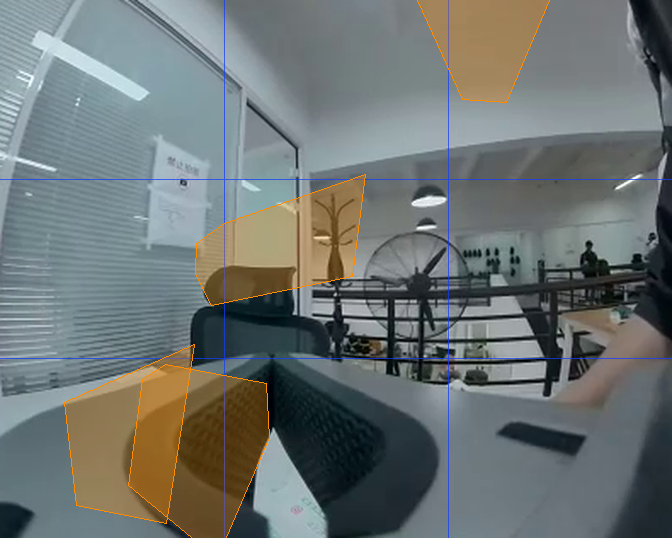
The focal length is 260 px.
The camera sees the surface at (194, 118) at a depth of 98.9 centimeters.
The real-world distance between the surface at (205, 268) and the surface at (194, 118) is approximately 76.0 centimeters.
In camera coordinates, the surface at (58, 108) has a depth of 40.5 centimeters.
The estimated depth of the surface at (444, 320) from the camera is 184.0 centimeters.
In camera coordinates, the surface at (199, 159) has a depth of 104.7 centimeters.
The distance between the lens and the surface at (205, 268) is 112.0 centimeters.
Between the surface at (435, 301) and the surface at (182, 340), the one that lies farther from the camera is the surface at (435, 301).
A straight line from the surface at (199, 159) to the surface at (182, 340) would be 86.5 centimeters long.
